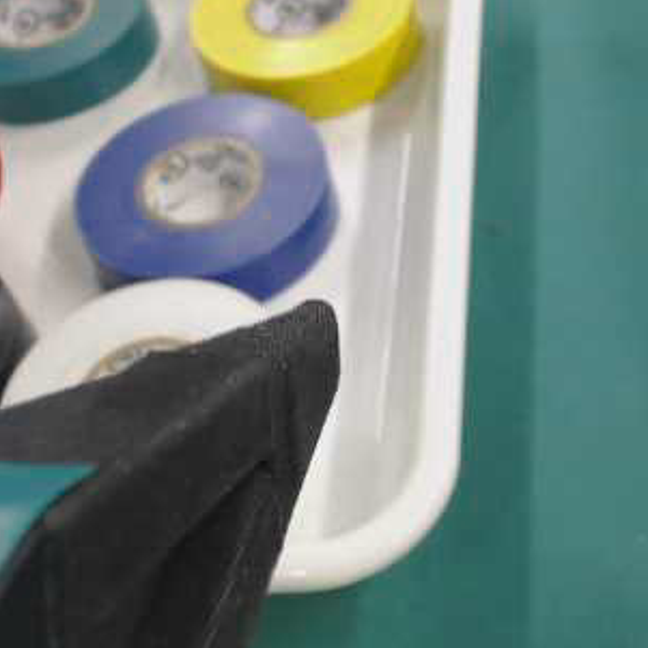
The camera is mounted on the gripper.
Prompt: What does the blue roll at (214, 190) measure across? Tell me briefly.
Response: Looks like 7.6 cm.

Prompt: Estimate how far from the lens the white roll at (143, 319) is. Answer in a sentence.
Response: Its depth is about 36.6 cm.

